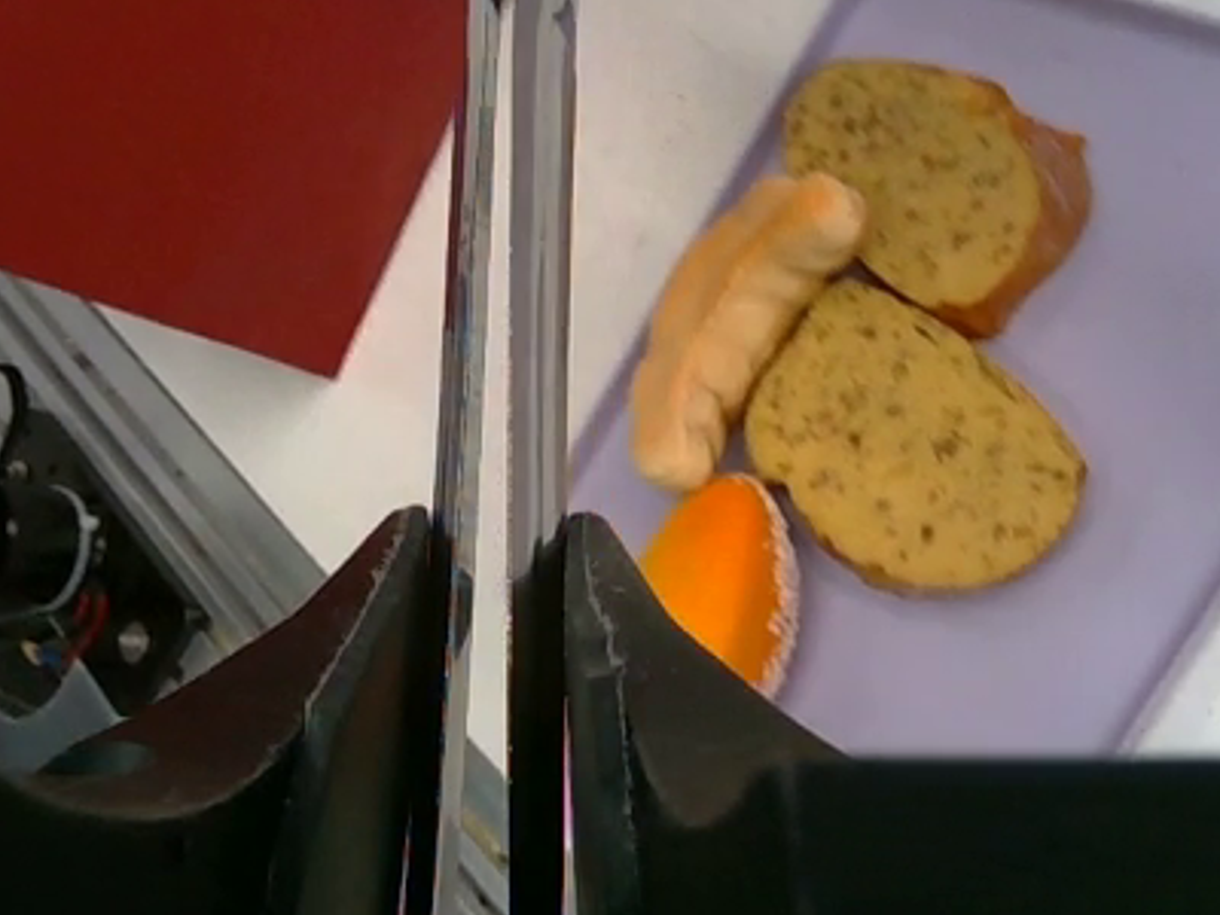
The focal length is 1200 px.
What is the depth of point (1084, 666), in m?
0.37
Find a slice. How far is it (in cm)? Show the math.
Pixel: (925, 465)
Opposite edges: (782, 353), (1039, 558)
Apparent size = sqrt((1039 - 782)^2 + (558 - 353)^2) = 329 px
Physical size: about 10.8 cm
Distance from the camera = focal length * physical size / apparent size = 1200 * 10.8 / 329 = 39.4 cm
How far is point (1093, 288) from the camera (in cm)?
39.1
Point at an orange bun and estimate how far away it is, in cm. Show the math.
Pixel: (721, 568)
Opposite edges: (672, 512), (794, 618)
Apparent size = sqrt((794 - 672)^2 + (618 - 512)^2) = 162 px
Physical size: about 5.2 cm
Distance from the camera = focal length * physical size / apparent size = 1200 * 5.2 / 162 = 38.5 cm
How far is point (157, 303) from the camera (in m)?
0.48
